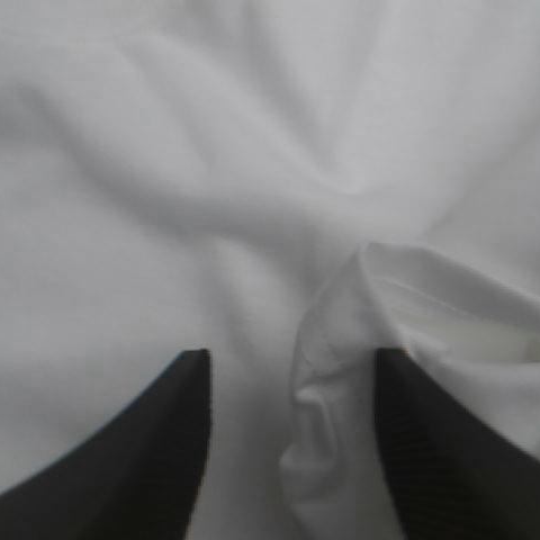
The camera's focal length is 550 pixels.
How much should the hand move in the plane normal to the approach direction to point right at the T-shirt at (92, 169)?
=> Left 6.9 centimeters; up 2.8 centimeters.
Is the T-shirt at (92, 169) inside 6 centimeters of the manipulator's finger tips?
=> No.
